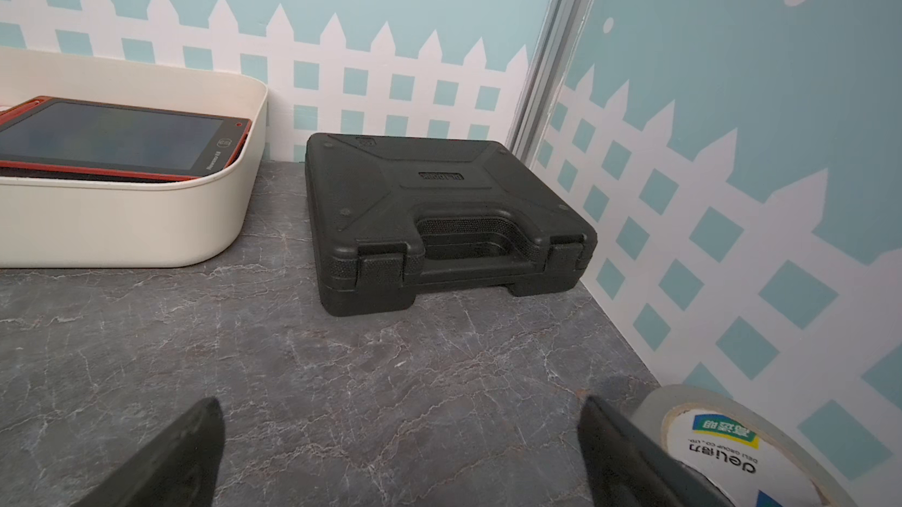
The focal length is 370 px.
Sideways distance, fingertips to the tablet near <54, 135>, in cm? Just the number. Use signs: + is right. -> -33.4
gripper has to go left to reach the tape roll near <753, 463>? Answer yes or no. -> No
Figure out if the end effector must move up or down in its own image frame to point at the tape roll near <753, 463>. -> down
Distance of the black hard case near <430, 214> from the gripper fingertips, in cm? Just the number. -> 21.0
Question for the scene: gripper goes 62 centimetres ahead in its facing direction — is the tablet near <54, 135> still beyond it? Answer yes or no. -> No
